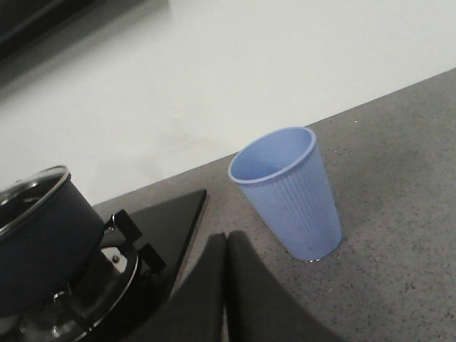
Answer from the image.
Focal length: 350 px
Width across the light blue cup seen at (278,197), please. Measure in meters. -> Just about 0.066 m.
